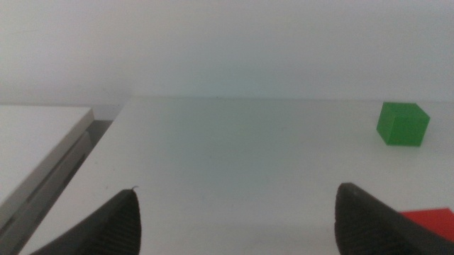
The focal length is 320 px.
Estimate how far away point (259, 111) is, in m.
0.58
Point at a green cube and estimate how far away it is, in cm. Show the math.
Location: (403, 124)
Edges: (402, 145), (404, 102)
Size in the image = √((404 - 402)² + (145 - 102)²) = 43 px
Actual size ≈ 6.7 cm
Depth = focal length · actual size / size in the image = 320 · 6.7 / 43 = 49.9 cm
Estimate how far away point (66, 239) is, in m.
0.08
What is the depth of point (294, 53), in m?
0.60
